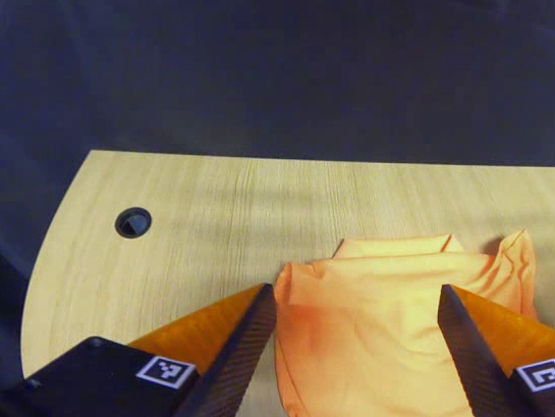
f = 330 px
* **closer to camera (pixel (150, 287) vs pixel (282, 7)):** pixel (282, 7)
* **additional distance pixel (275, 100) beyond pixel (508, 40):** 14cm
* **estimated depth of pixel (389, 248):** 39cm
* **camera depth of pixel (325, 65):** 32cm
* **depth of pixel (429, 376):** 30cm
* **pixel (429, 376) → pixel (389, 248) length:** 19cm
